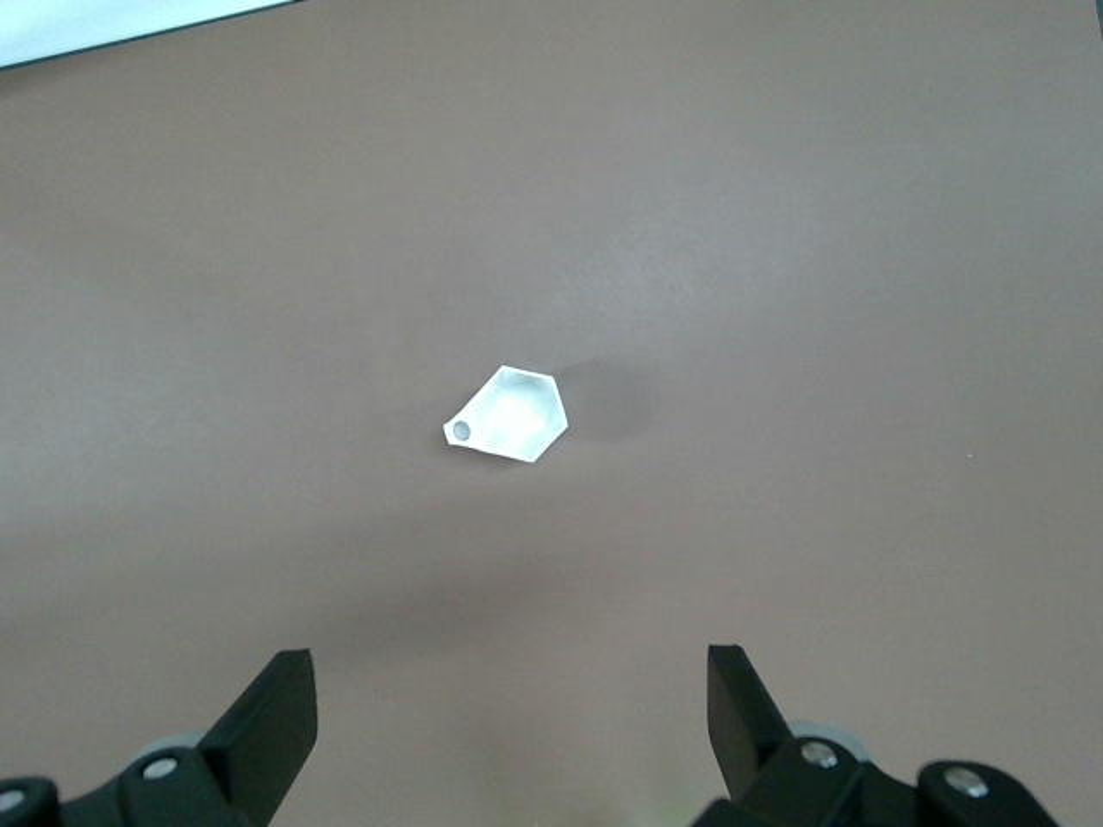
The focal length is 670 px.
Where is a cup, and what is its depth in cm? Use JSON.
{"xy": [505, 417], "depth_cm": 61.6}
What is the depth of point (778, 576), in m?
0.680
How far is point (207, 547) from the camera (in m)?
0.693
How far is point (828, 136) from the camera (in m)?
0.638
